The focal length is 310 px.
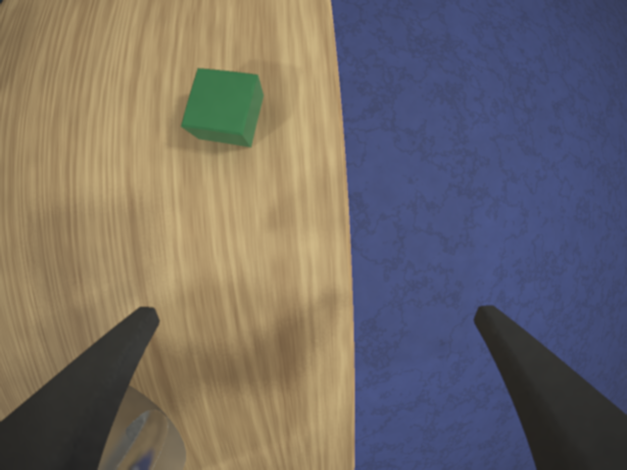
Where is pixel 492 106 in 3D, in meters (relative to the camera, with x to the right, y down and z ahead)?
(0.588, -0.423, 0.823)

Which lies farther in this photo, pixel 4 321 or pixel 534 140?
pixel 534 140

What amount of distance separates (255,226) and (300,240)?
0.019m

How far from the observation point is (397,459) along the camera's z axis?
0.925 metres

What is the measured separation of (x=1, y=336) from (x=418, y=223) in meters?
0.890

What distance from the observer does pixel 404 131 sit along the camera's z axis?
0.815 metres

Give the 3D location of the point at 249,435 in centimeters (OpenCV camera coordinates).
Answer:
(-3.3, 10.3, 13.2)

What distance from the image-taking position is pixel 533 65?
0.818m

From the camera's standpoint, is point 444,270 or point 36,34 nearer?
point 36,34

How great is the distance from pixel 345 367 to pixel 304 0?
0.173m

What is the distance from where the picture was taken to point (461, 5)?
783 mm

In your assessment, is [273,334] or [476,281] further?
[476,281]

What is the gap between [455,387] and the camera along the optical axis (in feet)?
2.971

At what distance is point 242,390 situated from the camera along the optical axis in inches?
5.07

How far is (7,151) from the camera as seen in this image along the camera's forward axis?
0.109 metres

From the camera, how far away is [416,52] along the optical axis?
794 mm

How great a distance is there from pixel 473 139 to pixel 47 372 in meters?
1.040

